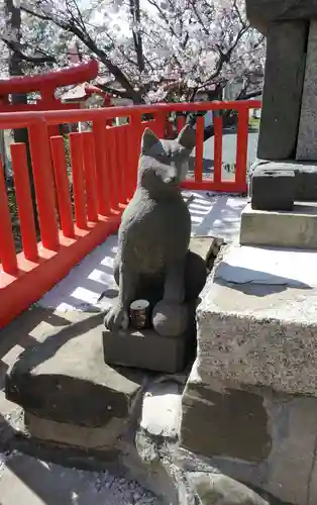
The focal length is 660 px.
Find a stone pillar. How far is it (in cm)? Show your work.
Pixel: (282, 89)
Edges: (276, 159), (289, 21)
Size in the image = √((289 - 276)² + (159 - 21)²) = 139 px
Actual size ≈ 47.4 cm
Distance = focal length × actual size / size in the image = 660 × 47.4 / 139 = 225.1 cm
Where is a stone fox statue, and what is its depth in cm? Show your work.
Pixel: (156, 233)
Edges: (126, 328), (185, 126)
Size in the image = √((185 - 126)² + (328 - 126)²) = 210 px
Actual size ≈ 64.1 cm
Distance = focal length × actual size / size in the image = 660 × 64.1 / 210 = 201.5 cm
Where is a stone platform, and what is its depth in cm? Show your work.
Pixel: (74, 389)
Edges: (24, 351), (125, 429)
Size in the image = √((125 - 24)² + (429 - 351)²) = 128 px
Actual size ≈ 39.2 cm
Distance = focal length × actual size / size in the image = 660 × 39.2 / 128 = 202.1 cm
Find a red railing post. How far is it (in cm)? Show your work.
Pixel: (43, 184)
Edges: (38, 120), (51, 249)
Size in the image = √((51 - 38)² + (249 - 120)²) = 130 px
Actual size ≈ 56.1 cm
Distance = focal length × actual size / size in the image = 660 × 56.1 / 130 = 284.8 cm
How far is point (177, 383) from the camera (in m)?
2.006
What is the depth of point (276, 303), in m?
1.756
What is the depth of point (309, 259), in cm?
197.1
